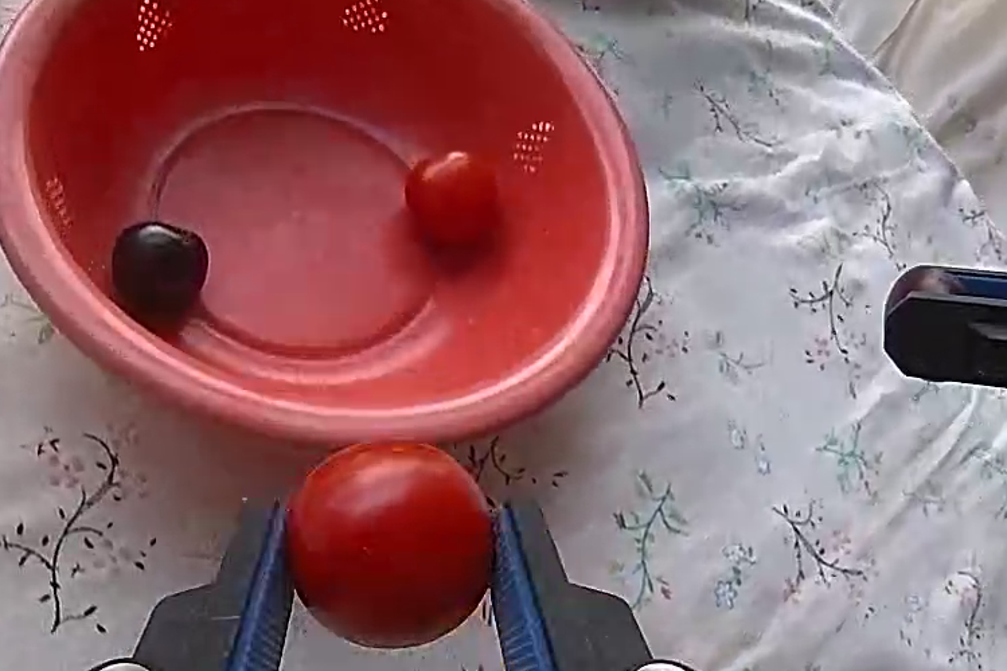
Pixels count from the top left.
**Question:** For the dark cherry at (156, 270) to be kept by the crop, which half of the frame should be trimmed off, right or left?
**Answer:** right

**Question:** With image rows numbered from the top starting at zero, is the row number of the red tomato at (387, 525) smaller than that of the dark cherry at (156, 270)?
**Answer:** no

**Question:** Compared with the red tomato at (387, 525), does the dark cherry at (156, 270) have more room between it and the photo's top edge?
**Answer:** no

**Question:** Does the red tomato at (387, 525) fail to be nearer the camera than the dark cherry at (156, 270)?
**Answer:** no

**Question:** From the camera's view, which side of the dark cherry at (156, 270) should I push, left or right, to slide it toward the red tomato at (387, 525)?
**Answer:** left

